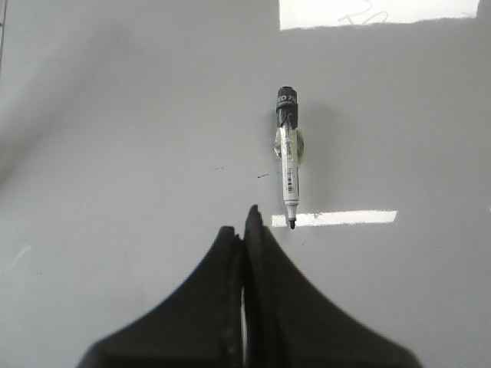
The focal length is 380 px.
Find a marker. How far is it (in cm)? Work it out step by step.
Position in the image: (288, 141)
Endpoints: (288, 87), (288, 221)
Size in pixels = 221 - 87 = 134 px
Actual size ~ 12.4 cm
Distance = focal length * actual size / size in pixels = 380 * 12.4 / 134 = 35.2 cm
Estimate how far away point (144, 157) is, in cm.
38.5
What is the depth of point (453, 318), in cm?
34.5
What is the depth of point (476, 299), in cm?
34.8
